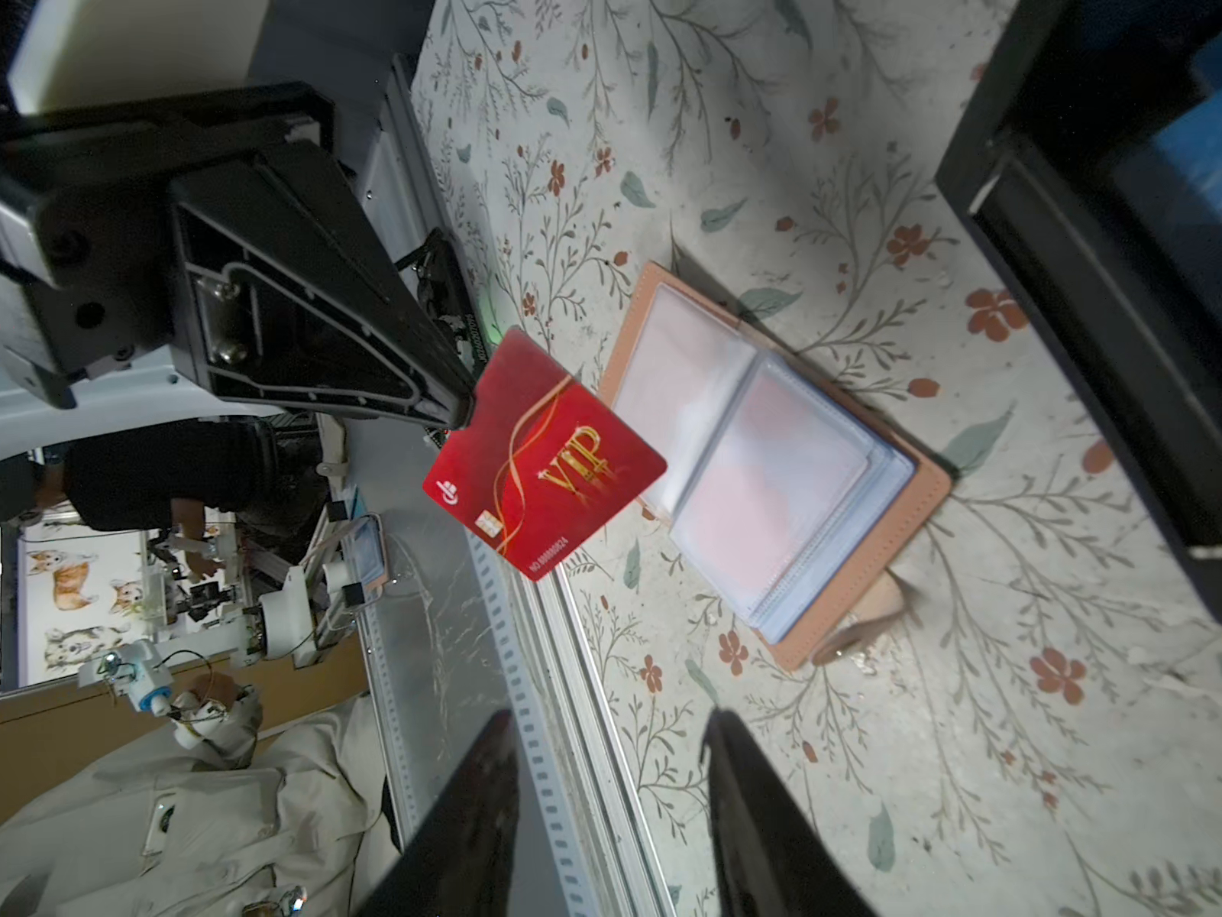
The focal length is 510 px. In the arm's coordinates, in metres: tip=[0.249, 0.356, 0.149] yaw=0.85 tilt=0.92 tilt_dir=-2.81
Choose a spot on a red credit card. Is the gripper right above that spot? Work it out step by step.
Red credit card: pixel (543, 469)
Where the gripper would land: (893, 578)
Error right in the image ≈ -0.063 m
Error up in the image ≈ 0.041 m
Image right, in the arm's axes = (cos(yaw), sin(yaw)) = (cos(0.85), sin(0.85)) = (0.660, 0.751)
Image up, in the arm's axes = (-sin(yaw), cos(yaw)) = (-0.751, 0.660)
Move = error right × image right + error up × image up = -0.063 × (0.660, 0.751) + 0.041 × (-0.751, 0.660) = (-0.072, -0.020) m
New position = tip + move = (0.249, 0.356) + (-0.072, -0.020) = (0.177, 0.336) m
Distance to move = √((-0.072)² + (-0.020)²) = 0.075 m
Lined up (within 0.02 m)? 0.075 ≥ 0.02, so no
